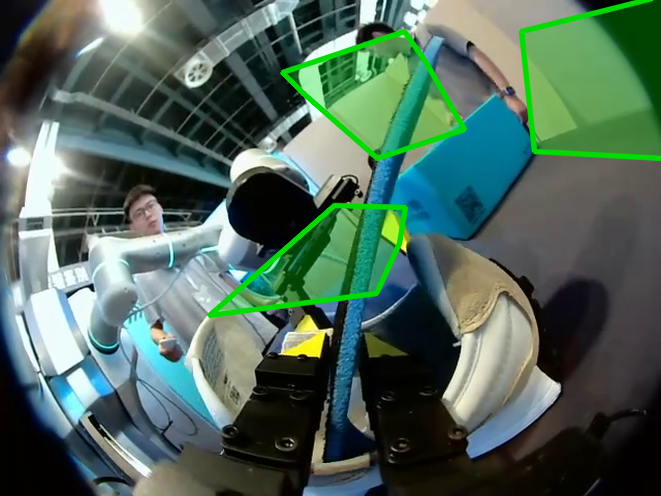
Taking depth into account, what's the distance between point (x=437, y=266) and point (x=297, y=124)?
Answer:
The Euclidean distance from point (x=437, y=266) to point (x=297, y=124) measures 245.2 inches.
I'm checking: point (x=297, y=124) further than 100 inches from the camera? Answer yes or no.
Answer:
yes
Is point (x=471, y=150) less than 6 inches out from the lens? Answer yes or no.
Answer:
no
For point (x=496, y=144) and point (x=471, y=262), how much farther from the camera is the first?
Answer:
Compared with point (x=471, y=262), point (x=496, y=144) is farther from the lens by 7.9 inches.
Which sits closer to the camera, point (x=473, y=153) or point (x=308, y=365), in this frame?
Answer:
In this photo, of point (x=473, y=153) and point (x=308, y=365), the one closer to the camera is point (x=308, y=365).
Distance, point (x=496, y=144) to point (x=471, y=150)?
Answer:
Going straight from point (x=496, y=144) to point (x=471, y=150) covers 2.7 inches.
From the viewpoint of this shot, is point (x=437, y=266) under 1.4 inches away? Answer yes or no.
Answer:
no
